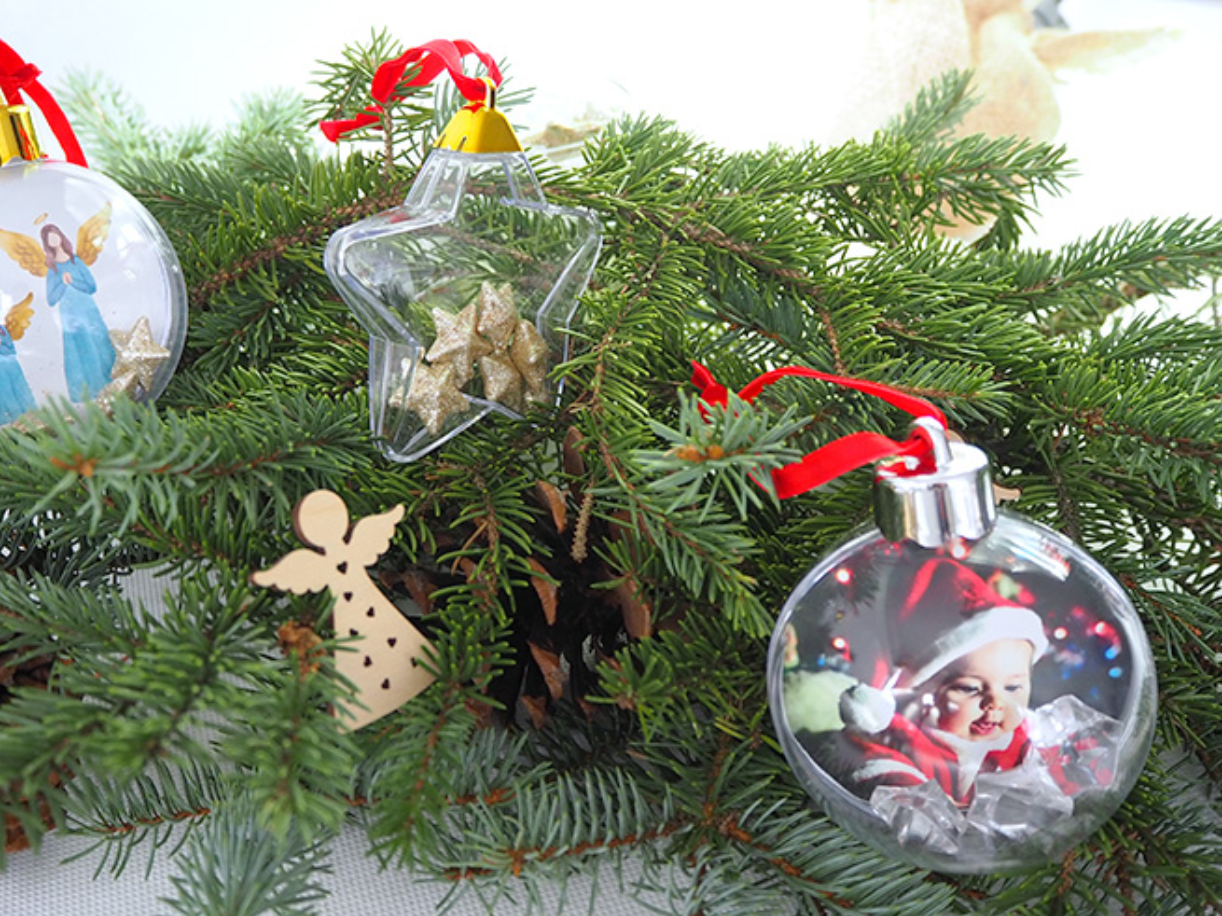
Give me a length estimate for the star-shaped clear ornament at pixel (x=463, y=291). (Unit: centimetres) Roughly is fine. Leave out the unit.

9

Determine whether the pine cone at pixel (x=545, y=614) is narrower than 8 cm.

yes

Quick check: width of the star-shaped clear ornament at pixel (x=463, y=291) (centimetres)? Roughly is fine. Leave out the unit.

6

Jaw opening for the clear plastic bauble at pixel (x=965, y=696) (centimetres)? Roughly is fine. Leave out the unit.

8

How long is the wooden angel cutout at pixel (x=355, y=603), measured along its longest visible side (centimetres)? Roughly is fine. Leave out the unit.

5

